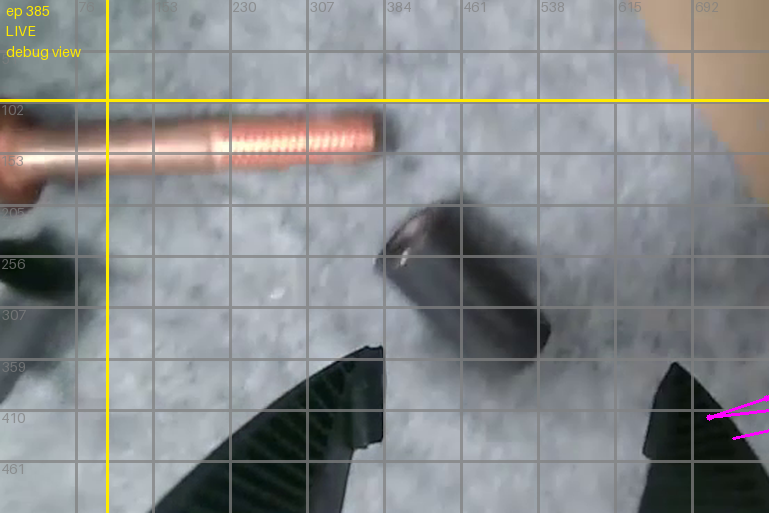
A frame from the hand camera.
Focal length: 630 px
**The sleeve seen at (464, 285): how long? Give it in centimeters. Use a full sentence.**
Lengthwise, the sleeve seen at (464, 285) comes in at around 3.8 cm.

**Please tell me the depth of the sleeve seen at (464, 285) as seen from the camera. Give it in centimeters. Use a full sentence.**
By my estimate, the sleeve seen at (464, 285) is 12.0 cm from the camera.

